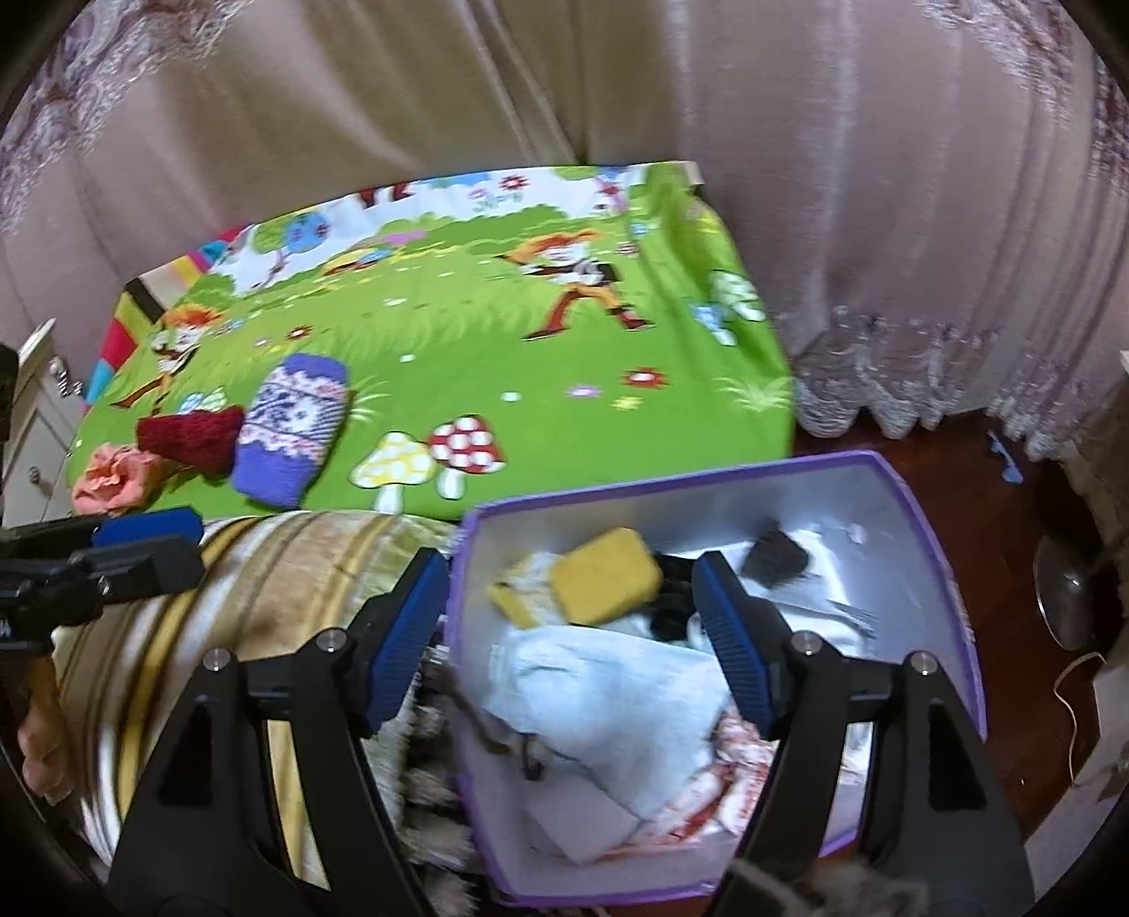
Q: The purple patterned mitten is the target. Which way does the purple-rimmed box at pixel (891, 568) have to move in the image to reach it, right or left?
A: left
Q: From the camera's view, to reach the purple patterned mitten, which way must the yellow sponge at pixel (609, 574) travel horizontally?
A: left
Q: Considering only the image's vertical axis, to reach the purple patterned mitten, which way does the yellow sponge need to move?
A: up
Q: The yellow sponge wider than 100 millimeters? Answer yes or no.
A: no
